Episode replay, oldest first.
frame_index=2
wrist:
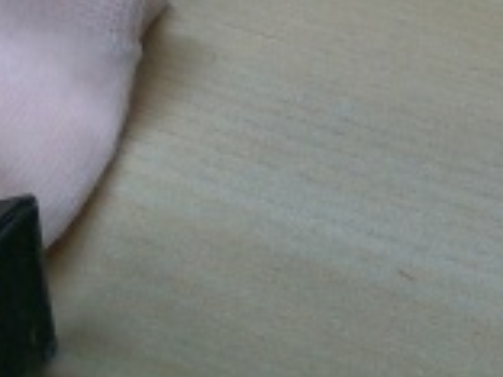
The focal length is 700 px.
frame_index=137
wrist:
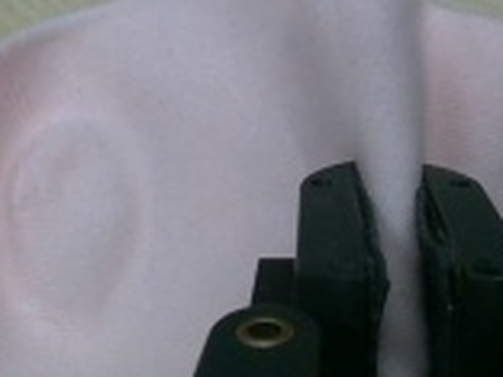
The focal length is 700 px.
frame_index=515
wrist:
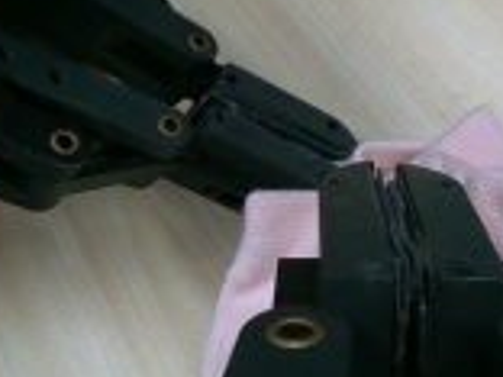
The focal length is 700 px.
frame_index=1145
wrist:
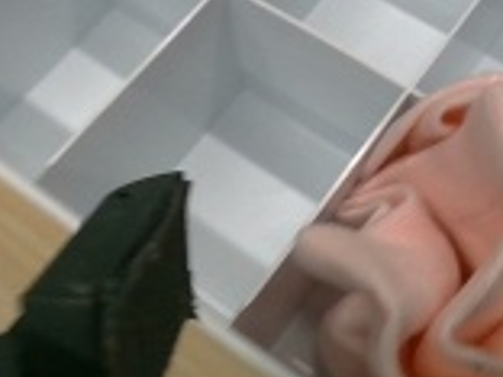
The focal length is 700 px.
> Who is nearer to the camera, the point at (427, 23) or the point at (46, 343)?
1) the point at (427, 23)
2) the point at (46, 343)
2
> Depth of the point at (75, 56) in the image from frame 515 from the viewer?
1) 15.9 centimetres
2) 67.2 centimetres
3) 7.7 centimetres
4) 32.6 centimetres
1
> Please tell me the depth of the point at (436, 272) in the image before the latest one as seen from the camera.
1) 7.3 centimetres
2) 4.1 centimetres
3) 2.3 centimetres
1
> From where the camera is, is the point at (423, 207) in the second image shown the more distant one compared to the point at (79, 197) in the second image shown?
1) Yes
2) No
2
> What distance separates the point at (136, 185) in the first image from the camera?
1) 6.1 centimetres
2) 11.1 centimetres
2
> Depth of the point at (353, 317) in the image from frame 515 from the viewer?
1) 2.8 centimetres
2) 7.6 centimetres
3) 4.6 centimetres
2
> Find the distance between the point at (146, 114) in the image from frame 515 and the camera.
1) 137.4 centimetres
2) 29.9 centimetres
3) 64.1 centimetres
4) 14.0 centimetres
4
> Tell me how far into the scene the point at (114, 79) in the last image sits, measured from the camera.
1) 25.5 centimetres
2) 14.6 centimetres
1
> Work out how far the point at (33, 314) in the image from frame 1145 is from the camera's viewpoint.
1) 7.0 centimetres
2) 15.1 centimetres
1
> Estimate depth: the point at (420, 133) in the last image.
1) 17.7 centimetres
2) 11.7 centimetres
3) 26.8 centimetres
1
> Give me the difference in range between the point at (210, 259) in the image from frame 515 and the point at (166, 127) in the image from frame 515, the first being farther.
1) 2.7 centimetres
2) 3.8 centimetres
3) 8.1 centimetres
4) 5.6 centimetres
2
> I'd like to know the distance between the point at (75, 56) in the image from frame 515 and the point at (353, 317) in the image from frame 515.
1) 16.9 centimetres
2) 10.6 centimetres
2
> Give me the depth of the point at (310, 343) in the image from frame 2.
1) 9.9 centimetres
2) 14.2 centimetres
1
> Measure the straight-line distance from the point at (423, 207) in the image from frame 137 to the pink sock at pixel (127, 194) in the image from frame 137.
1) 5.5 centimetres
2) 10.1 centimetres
1
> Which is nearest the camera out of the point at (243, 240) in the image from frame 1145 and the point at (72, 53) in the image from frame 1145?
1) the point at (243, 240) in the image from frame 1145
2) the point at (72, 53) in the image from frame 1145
1
